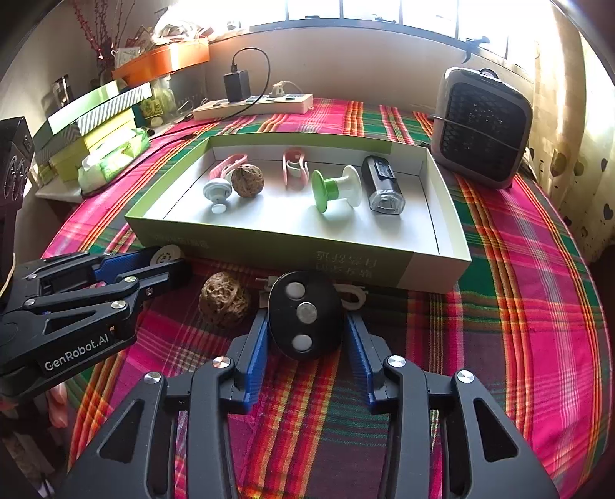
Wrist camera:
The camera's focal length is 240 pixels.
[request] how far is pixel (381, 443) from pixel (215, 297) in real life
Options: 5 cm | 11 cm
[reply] 11 cm
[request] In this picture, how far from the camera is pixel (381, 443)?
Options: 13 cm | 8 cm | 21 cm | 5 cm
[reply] 8 cm
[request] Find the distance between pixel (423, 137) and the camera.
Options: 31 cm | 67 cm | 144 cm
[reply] 31 cm
